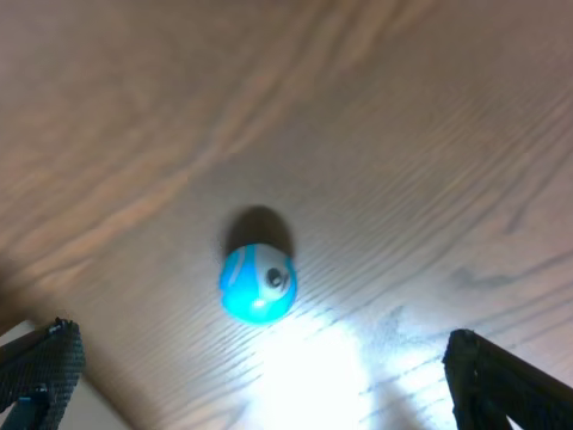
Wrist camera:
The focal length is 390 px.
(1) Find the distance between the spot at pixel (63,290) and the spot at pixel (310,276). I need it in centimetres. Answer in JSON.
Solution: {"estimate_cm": 21.5}
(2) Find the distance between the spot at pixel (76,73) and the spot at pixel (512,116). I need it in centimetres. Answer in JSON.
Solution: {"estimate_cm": 33.6}
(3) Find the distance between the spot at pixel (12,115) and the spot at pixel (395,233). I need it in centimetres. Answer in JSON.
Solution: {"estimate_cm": 32.5}
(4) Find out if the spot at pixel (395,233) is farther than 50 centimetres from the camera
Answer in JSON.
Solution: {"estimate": false}
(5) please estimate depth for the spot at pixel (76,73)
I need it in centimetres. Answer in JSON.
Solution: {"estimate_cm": 29.4}
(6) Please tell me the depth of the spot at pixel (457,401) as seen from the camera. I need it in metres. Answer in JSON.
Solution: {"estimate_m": 0.094}
